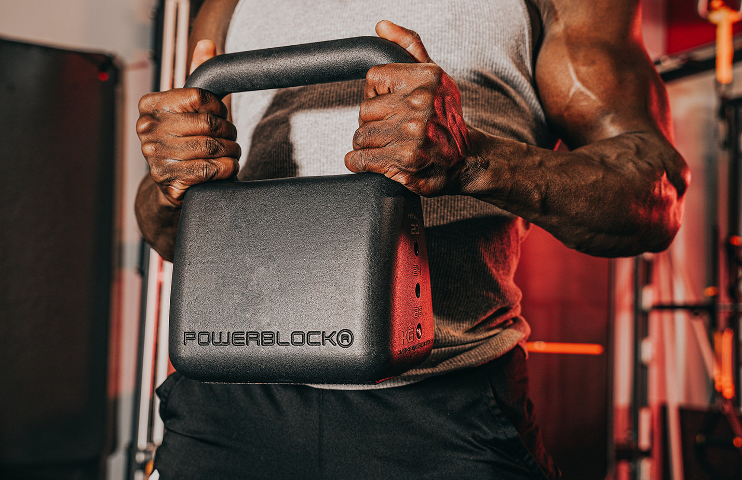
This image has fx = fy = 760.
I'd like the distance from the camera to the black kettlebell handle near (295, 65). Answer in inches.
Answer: About 25.6 inches
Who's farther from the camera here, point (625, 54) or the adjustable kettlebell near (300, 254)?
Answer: Point (625, 54)
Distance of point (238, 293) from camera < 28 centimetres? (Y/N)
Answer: N
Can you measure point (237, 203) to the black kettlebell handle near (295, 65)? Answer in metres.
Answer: About 0.128 metres
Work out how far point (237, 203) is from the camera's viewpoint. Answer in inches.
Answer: About 25.5 inches
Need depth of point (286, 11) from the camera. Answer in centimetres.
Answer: About 88.6 centimetres
